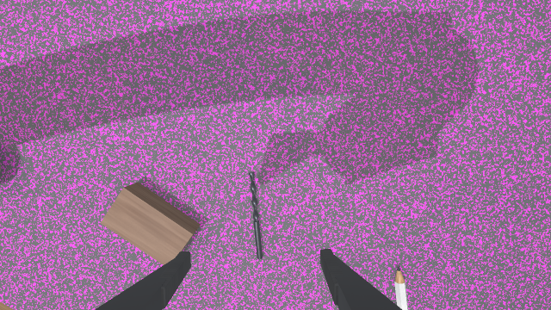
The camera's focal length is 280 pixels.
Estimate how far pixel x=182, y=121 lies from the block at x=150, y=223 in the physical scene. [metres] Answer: I'd say 0.081 metres.
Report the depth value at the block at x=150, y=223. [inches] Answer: About 8.1 inches.
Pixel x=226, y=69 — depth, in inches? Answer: Pixel x=226, y=69 sits about 8.5 inches away.
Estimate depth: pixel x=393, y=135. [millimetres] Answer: Close to 219 millimetres.
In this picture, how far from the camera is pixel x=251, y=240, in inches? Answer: 9.0 inches or so.
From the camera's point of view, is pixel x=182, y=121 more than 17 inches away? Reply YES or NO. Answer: NO
